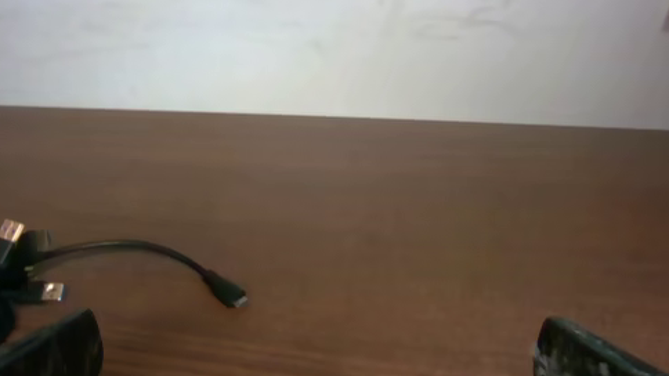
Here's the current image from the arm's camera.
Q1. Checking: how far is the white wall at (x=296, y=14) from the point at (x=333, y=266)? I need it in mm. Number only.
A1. 350

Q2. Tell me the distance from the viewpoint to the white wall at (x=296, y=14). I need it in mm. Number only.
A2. 566

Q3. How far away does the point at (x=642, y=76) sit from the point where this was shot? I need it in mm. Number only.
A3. 571

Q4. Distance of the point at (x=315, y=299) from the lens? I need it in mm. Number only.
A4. 337

